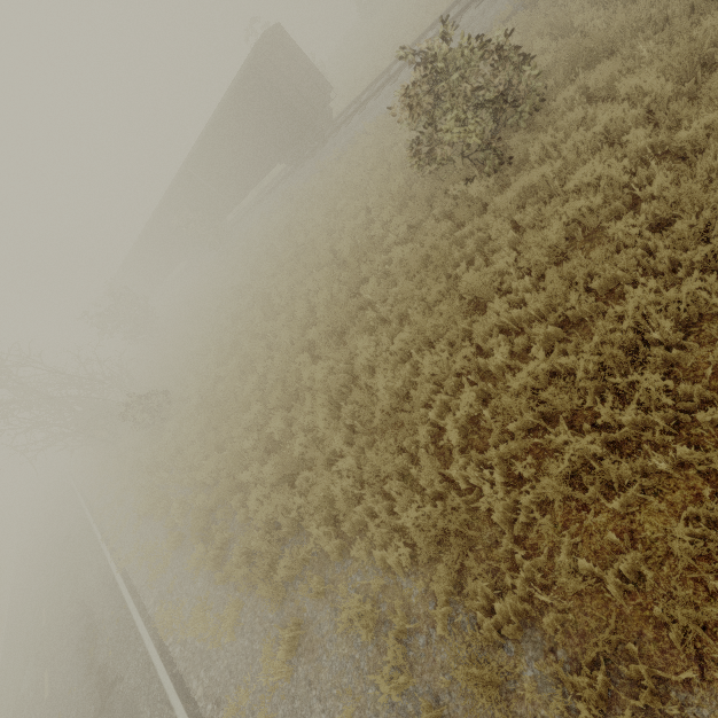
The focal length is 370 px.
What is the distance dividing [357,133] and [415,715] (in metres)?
19.1

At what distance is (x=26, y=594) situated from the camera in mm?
19955

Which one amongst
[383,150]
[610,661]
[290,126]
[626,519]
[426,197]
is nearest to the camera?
[610,661]

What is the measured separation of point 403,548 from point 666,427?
3.52 metres

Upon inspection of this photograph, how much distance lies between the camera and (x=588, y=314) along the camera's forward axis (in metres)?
5.30

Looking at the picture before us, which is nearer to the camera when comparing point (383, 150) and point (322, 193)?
point (383, 150)

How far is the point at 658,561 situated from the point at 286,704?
5.55 meters

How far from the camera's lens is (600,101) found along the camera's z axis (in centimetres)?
714

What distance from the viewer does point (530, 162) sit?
299 inches

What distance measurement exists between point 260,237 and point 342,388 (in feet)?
54.2

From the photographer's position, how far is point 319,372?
893 cm

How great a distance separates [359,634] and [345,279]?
863cm

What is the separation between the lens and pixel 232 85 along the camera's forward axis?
60.3 ft

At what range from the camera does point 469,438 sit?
574 centimetres

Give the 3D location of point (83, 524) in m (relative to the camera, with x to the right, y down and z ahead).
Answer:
(-14.29, 8.58, 18.92)

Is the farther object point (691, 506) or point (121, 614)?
point (121, 614)

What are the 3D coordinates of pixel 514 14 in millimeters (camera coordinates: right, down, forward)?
(4894, -10859, 11646)

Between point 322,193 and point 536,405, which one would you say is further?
point 322,193

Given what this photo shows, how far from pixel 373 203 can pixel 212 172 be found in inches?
647

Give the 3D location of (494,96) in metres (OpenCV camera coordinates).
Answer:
(2.57, -4.96, 6.98)

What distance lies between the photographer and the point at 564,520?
4.32 m

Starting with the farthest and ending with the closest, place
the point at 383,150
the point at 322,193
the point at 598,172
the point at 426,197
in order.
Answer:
the point at 322,193 > the point at 383,150 > the point at 426,197 > the point at 598,172
